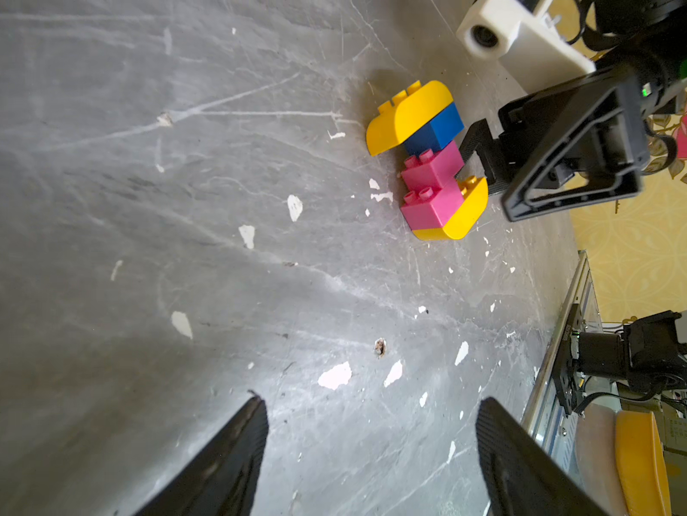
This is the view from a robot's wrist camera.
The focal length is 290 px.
Could you tell me how far to the left or right the blue brick @ (435, 135) is from the fingers?
a) 0.04 m to the right
b) 0.04 m to the left
a) 0.04 m to the right
Looking at the wrist feed, should the fingers be moved up or down to point at the pink brick @ (432, 170)?
a) up
b) down
a) up
The pink brick @ (432, 170) sideways from the fingers: how far?
a) 0.04 m to the left
b) 0.04 m to the right
b) 0.04 m to the right
Estimate how far from the lens the pink brick @ (432, 170) is.
a) 1.11 m
b) 0.62 m
c) 0.34 m
d) 0.19 m
d) 0.19 m
